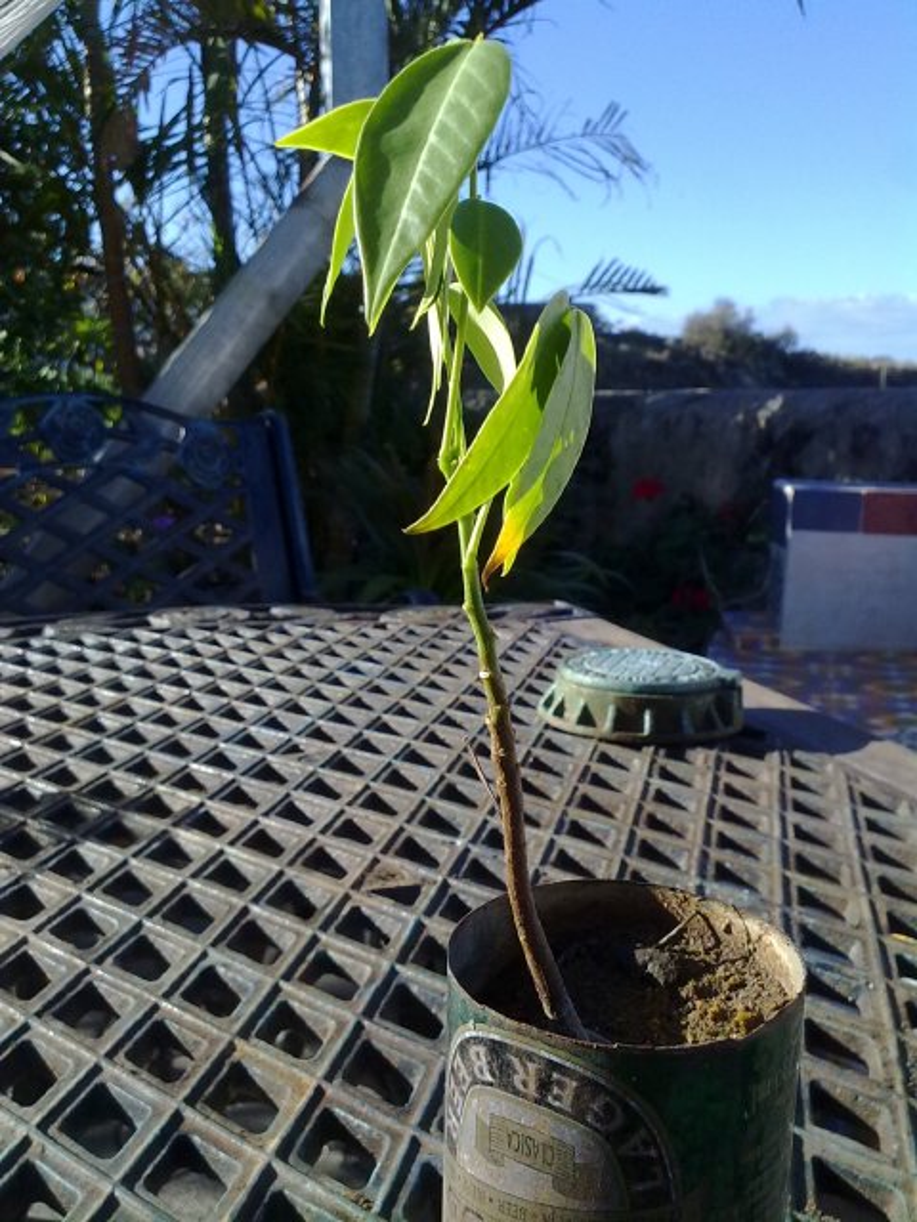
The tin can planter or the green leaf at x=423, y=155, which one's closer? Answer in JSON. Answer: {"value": "green leaf"}
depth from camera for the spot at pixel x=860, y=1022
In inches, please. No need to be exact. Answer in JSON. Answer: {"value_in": 20}
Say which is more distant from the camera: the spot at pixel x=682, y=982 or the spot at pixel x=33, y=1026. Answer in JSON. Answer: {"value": "spot at pixel x=33, y=1026"}
